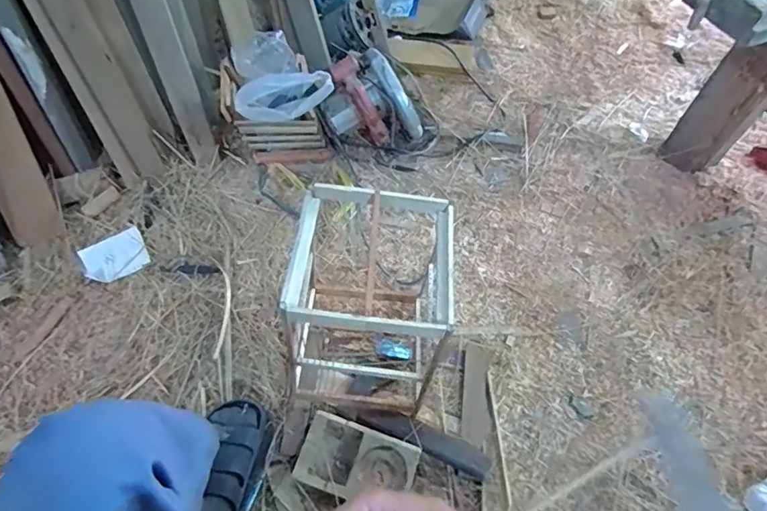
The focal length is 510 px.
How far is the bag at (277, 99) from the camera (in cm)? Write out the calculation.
Edges: (234, 98), (332, 92)
True size ≈ 21.3 cm
Apparent size = √((332 - 234)² + (98 - 92)²) = 98 px
Depth = focal length × true size / apparent size = 510 × 21.3 / 98 = 110.8 cm
